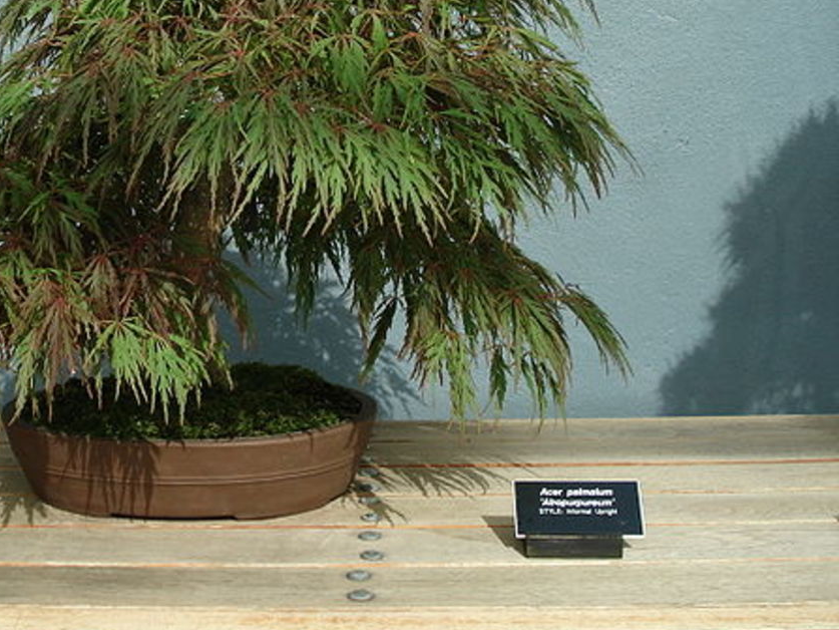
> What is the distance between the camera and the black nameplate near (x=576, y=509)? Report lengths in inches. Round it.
Around 86 in.
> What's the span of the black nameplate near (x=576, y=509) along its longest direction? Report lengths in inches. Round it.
Around 5 in.
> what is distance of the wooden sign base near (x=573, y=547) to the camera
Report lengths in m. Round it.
Around 2.20 m.
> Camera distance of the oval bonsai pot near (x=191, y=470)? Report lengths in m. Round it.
Around 2.27 m.
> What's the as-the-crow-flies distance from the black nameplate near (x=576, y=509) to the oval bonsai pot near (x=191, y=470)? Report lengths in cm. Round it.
Around 42 cm.
